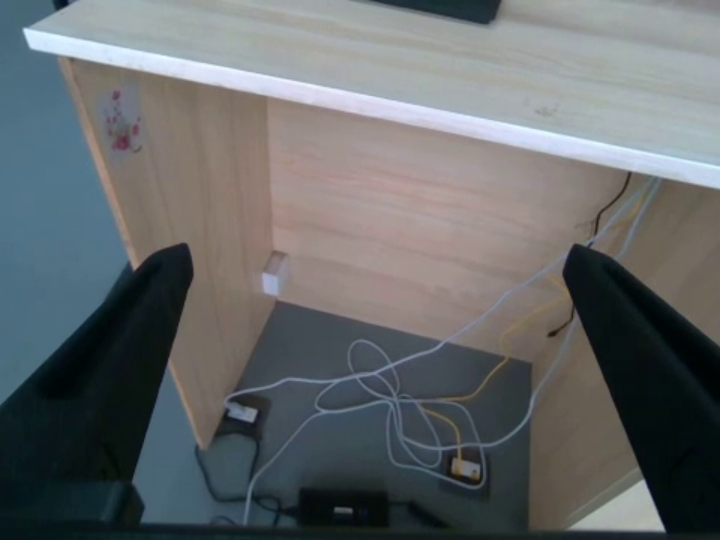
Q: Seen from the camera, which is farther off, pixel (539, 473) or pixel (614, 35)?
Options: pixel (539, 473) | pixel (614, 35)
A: pixel (539, 473)
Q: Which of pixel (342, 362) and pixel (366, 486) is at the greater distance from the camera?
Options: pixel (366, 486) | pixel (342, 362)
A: pixel (342, 362)
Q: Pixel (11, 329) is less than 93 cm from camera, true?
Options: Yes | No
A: No
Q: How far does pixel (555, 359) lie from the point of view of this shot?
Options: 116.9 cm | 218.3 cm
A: 116.9 cm
